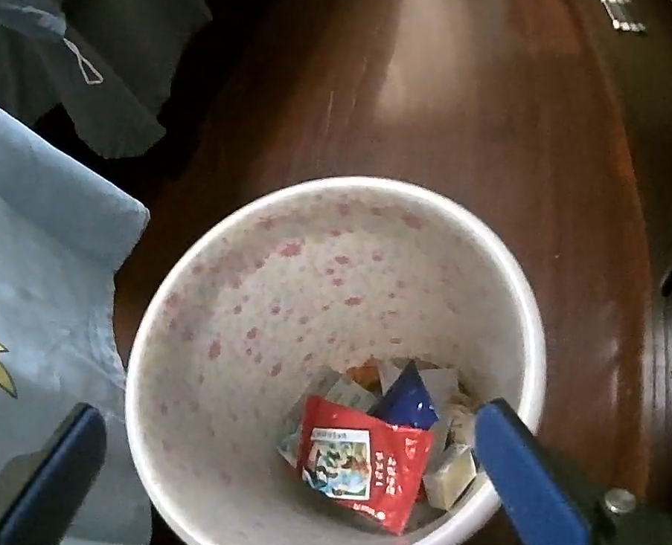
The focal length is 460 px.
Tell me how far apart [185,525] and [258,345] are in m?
0.17

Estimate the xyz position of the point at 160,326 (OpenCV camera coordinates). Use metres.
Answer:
(-0.103, 0.032, 0.255)

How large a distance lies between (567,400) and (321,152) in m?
0.47

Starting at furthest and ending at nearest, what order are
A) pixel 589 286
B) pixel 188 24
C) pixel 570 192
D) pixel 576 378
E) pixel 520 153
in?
pixel 188 24
pixel 520 153
pixel 570 192
pixel 589 286
pixel 576 378

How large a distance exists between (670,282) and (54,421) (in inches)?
18.74

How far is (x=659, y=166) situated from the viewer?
366mm

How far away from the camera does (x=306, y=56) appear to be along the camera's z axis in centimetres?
80.3

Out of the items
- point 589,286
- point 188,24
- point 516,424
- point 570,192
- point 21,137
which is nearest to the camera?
point 516,424

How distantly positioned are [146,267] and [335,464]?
1.448 ft

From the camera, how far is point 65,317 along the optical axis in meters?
0.29

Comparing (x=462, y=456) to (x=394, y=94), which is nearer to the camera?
(x=462, y=456)

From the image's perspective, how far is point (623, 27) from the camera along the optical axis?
376 mm

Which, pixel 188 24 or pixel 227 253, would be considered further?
pixel 188 24

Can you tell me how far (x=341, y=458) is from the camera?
0.34 m

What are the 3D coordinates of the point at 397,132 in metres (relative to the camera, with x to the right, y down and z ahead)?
(0.090, -0.200, 0.632)

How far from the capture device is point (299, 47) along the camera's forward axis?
2.710 feet

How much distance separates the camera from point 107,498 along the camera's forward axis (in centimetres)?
23.2

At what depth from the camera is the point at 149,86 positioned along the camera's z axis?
1.984ft

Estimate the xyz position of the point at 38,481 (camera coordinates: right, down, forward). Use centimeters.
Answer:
(-5.5, 4.0, 6.7)

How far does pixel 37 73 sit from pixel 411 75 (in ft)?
1.88

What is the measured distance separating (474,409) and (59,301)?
13.77 inches

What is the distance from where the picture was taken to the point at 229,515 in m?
0.23

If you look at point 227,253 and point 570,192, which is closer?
point 227,253
